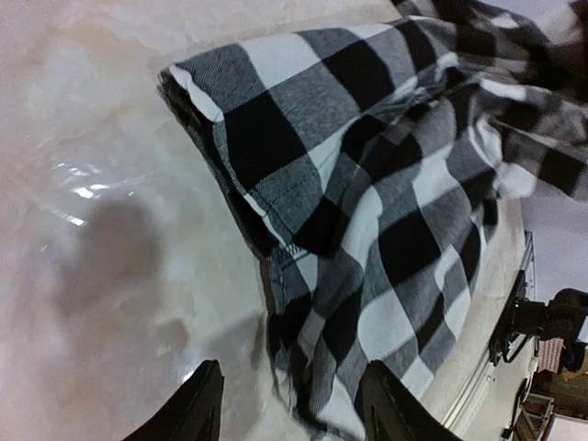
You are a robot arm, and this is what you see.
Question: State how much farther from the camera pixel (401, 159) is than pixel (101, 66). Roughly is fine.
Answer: 0.06 m.

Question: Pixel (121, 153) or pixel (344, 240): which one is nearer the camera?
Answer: Pixel (121, 153).

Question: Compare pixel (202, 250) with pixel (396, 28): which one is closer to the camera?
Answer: Pixel (202, 250).

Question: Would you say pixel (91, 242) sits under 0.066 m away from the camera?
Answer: No.

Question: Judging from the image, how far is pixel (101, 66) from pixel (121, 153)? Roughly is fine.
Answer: 0.05 m.

